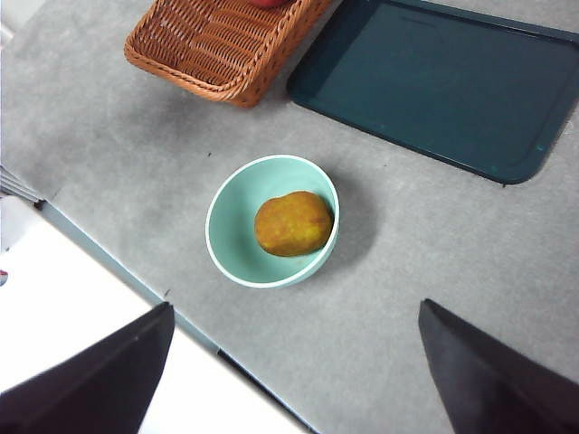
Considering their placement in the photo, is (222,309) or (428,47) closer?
(222,309)

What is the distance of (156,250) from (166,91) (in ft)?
0.699

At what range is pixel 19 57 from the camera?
65.7cm

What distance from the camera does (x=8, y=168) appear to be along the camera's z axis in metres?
0.558

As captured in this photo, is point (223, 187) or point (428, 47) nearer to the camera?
point (223, 187)

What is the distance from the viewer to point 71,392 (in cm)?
7.6

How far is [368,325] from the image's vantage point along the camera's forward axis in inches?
13.46

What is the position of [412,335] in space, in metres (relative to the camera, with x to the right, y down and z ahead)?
(0.093, 0.096, 0.329)

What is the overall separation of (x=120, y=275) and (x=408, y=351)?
11.98 inches

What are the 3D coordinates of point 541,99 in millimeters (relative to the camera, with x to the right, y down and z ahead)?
(218, -103, 365)

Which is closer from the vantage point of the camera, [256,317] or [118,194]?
[256,317]

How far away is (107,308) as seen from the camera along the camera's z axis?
42.5 cm

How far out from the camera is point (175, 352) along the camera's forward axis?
38.5 centimetres

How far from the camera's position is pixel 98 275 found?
0.445 metres

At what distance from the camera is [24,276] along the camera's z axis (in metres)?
0.475

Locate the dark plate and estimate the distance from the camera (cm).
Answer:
[434,81], 40.5 cm

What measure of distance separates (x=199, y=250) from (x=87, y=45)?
40.5 centimetres

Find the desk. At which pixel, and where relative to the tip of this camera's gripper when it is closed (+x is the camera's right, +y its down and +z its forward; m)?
[407, 235], offset (0.097, -0.012, 0.237)

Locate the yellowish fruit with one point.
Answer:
(291, 223)

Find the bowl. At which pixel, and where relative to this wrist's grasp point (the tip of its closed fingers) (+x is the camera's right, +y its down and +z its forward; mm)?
(231,231), offset (-62, -16, 255)

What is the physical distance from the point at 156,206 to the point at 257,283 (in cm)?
19.2
